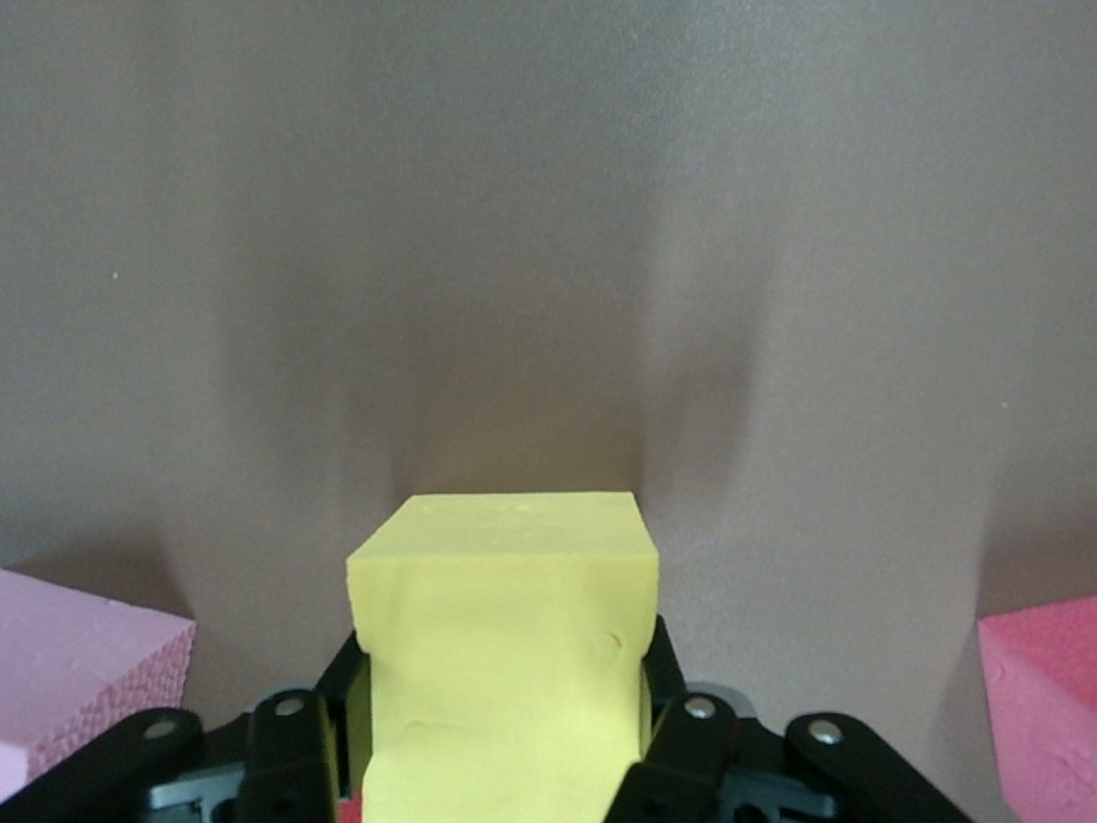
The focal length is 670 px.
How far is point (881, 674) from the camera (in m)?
0.19
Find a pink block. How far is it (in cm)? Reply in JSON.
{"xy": [89, 660], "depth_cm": 17.2}
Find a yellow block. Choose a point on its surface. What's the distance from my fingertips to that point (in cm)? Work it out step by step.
Where the fingertips would meet: pixel (512, 670), depth ≈ 16.4 cm
Yellow block: pixel (504, 607), depth ≈ 13.4 cm
Ahead = object depth - fingertip depth = 13.4 - 16.4 = -3.0 cm
Right of the fingertips ≈ 0.0 cm
Down from the fingertips ≈ -2.4 cm
Straight-line distance = √(ahead² + right² + down²) = √((-3.0)² + 0.0² + (-2.4)²) = 3.8 cm
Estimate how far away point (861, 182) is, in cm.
17.0
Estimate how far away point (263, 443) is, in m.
0.19
